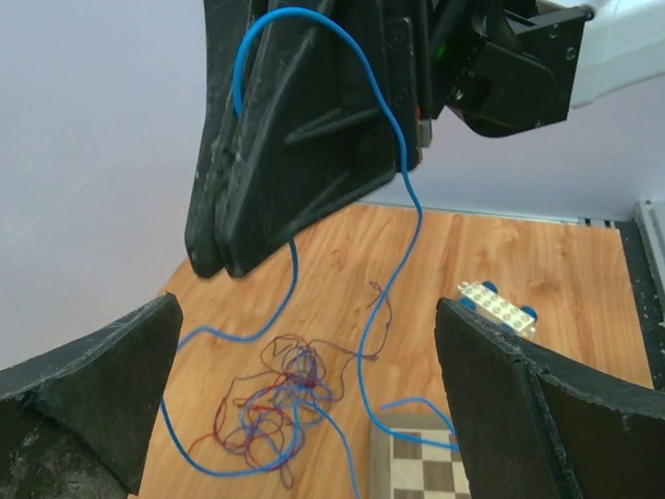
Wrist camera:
**please estimate depth for point <8, 443>
Reply in plain English.**
Approximately 62 millimeters.

**Point <235, 420> is less than 1300 millimeters from camera, true?**
Yes.

**What's the length of the vector from point <509, 195> to point <220, 217>? Reply in plain English.**
My estimate is 852 millimeters.

